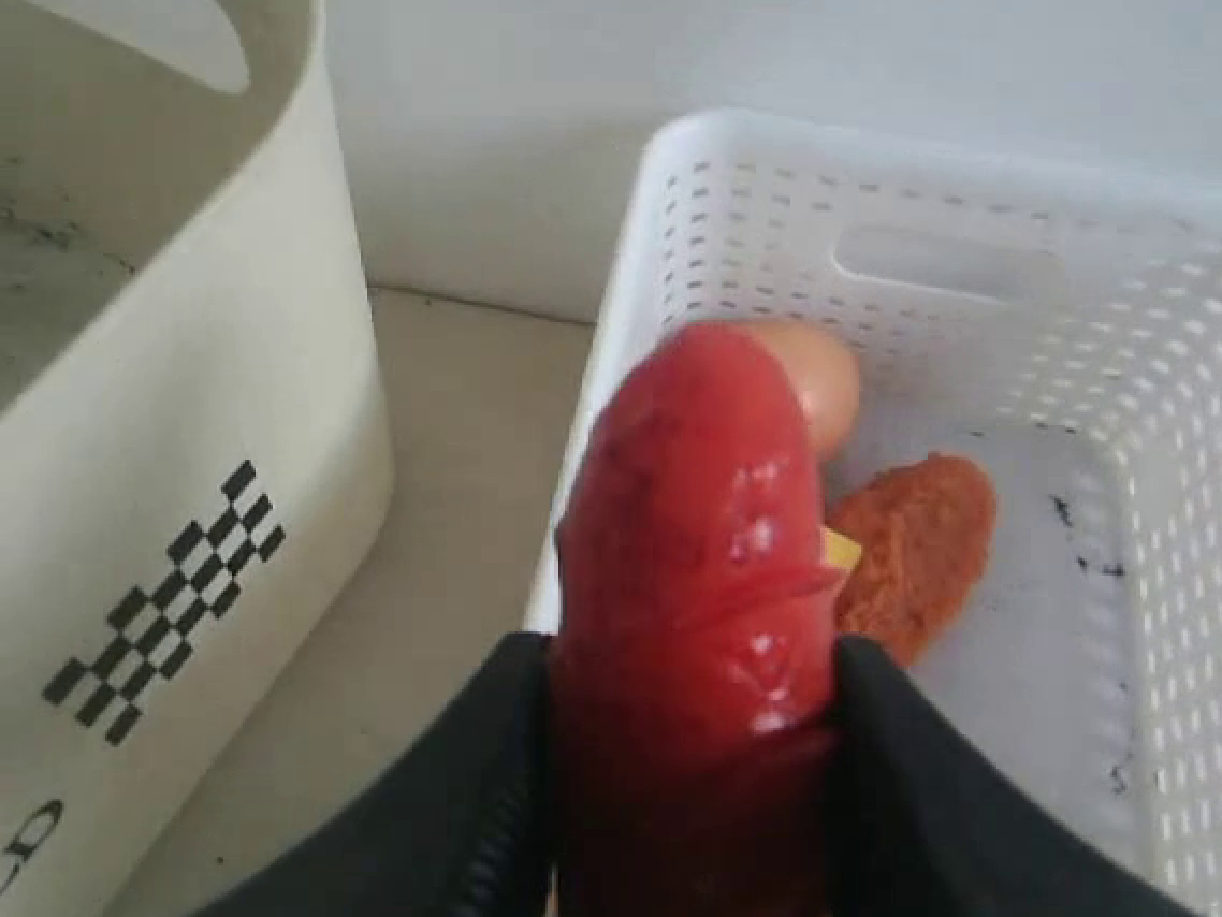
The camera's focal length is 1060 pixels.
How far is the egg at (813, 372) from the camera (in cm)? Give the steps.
Real span ≈ 3.3 cm
Edge pixels: (778, 319), (850, 428)
Span in pixels = √((850 - 778)² + (428 - 319)²) = 131 px
Depth = focal length × real span / span in pixels = 1060 × 3.3 / 131 = 26.7 cm
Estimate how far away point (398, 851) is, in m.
0.071
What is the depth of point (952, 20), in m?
0.203
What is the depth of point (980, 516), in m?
0.253
